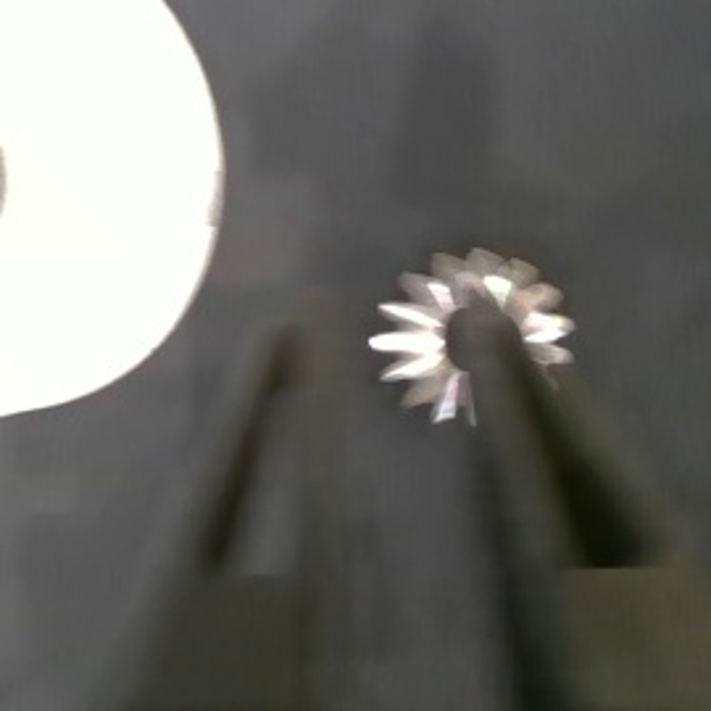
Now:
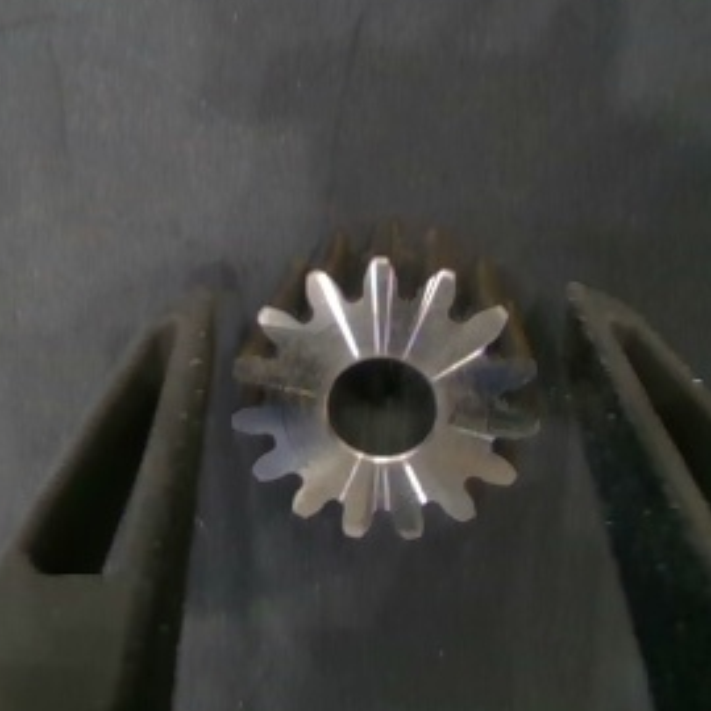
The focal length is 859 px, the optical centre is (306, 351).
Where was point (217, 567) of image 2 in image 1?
[337, 455]
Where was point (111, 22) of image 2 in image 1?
[329, 107]
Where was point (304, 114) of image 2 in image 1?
[435, 171]
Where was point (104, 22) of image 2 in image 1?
[324, 107]
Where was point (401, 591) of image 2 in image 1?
[455, 478]
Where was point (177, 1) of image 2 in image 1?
[370, 100]
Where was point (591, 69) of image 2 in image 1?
[602, 162]
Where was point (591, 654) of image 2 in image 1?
hidden
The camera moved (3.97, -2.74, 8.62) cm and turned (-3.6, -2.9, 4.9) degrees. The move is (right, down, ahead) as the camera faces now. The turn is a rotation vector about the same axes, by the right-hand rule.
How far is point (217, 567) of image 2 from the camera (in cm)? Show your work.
Match in image 1: (337, 455)
Lens distortion: small
Corrected for the turn = (337, 455) rotated by (3.6, 2.9, -4.9) degrees = (387, 396)
Parallax in y = 396 − 567 = -171 px
Pixels from centre = 396 − 351 = 45 px
Depth = (focal length × move down − pixels from centre × move ahead) / parallax = (859 × (-2.74) − 45 × 8.62) / (-171) = (-2353.66 − 387.9) / (-171) = -2741.56 / (-171) = 16.0 cm
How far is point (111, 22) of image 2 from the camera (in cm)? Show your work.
Match in image 1: (329, 107)
Lens distortion: small
Corrected for the turn = (329, 107) rotated by (3.6, 2.9, -4.9) degrees = (350, 44)
Parallax in x = 350 − 111 = 239 px
Pixels from centre = 350 − 306 = 44 px
Depth = (focal length × move right − pixels from centre × move ahead) / parallax = (859 × 3.97 − 44 × 8.62) / 239 = (3410.23 − 379.28) / 239 = 3030.95 / 239 = 12.7 cm
